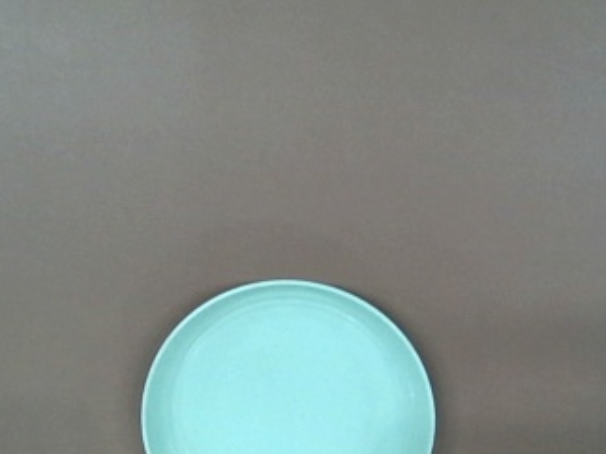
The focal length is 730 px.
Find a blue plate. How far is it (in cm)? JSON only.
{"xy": [287, 396], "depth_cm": 50.7}
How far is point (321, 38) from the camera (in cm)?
45.5
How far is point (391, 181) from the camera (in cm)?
47.5
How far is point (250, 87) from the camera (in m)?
0.46
